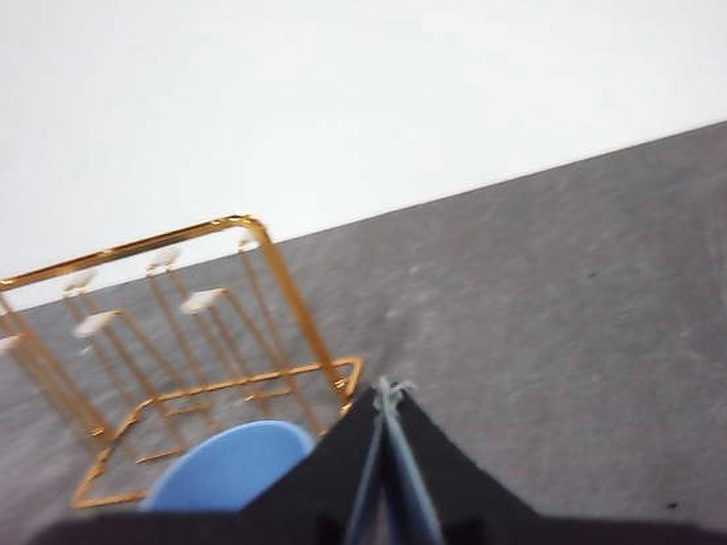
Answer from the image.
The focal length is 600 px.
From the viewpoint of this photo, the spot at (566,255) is 54 cm away.
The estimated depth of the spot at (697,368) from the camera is 37 cm.
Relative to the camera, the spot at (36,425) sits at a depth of 61 cm.
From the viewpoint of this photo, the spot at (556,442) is 36 cm away.
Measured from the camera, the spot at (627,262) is 50 cm away.
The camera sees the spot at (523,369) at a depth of 43 cm.
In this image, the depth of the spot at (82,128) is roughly 82 cm.
